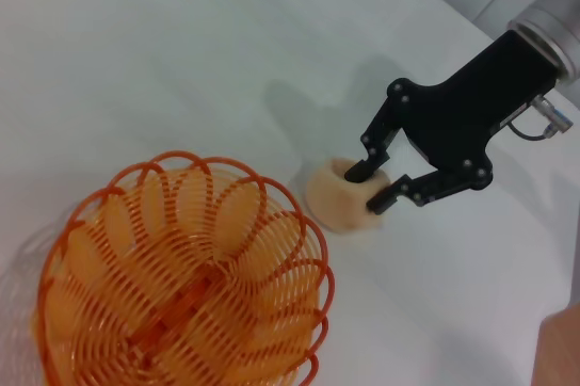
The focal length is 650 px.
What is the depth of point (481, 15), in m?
0.861
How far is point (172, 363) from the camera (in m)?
0.316
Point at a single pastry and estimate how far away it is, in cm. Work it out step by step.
Position in the image: (345, 195)
Endpoints: (306, 186), (367, 202)
Apparent span = √((367 - 306)² + (202 - 186)²) = 63 px
Actual span ≈ 4.5 cm
Depth = focal length × actual span / apparent span = 650 × 4.5 / 63 = 46.4 cm
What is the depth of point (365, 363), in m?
0.397
